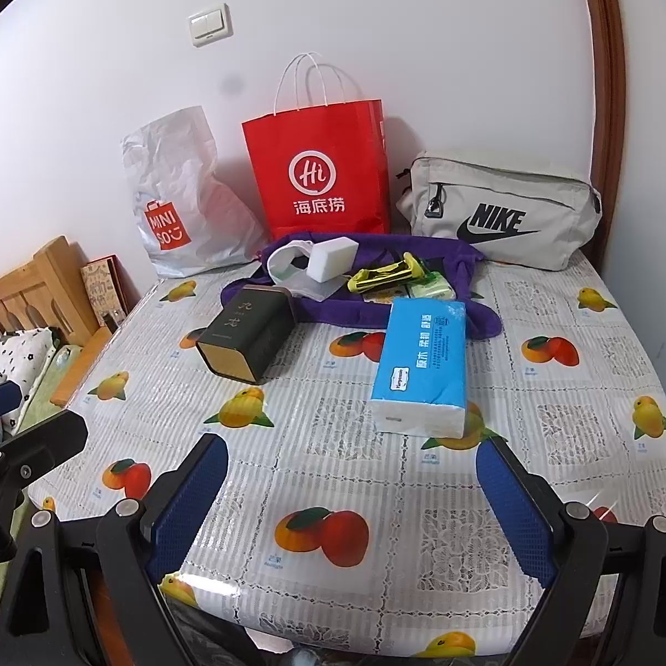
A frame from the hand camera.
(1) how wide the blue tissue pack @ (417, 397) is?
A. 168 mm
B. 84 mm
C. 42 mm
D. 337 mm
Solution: B
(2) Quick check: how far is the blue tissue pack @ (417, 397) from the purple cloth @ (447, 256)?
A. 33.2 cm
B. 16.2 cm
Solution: A
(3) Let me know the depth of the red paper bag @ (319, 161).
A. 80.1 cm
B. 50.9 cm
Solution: B
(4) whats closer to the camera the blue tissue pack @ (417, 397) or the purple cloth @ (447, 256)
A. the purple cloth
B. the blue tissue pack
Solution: B
